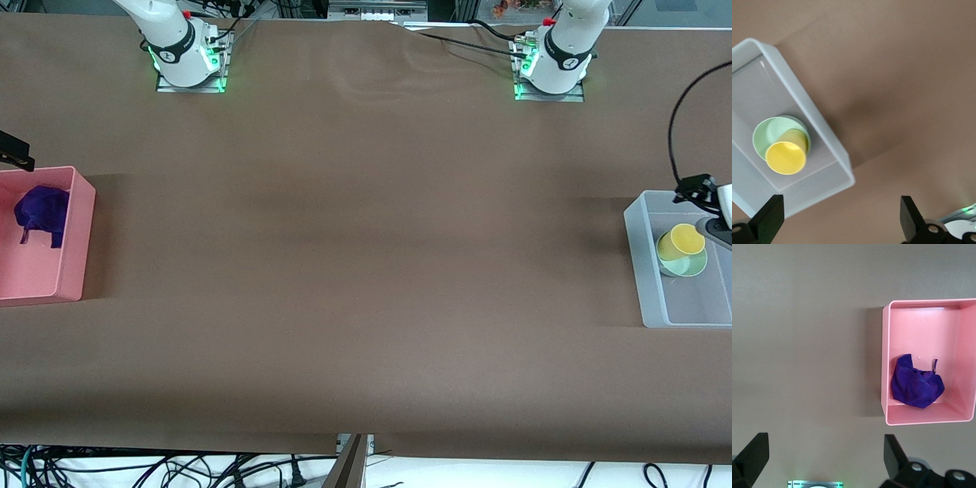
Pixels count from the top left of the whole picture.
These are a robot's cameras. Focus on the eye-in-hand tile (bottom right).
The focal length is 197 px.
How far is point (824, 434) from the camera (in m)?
0.642
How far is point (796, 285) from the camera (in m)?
0.523
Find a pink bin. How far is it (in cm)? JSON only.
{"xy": [885, 361], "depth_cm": 52.1}
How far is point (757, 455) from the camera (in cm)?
13.0
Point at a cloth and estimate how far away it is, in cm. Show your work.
Pixel: (916, 388)
Edges: (892, 376), (943, 387)
Size in pixels = √((943 - 892)² + (387 - 376)²) = 52 px
Actual size ≈ 15.5 cm
Depth = focal length · actual size / size in pixels = 197 · 15.5 / 52 = 58.7 cm
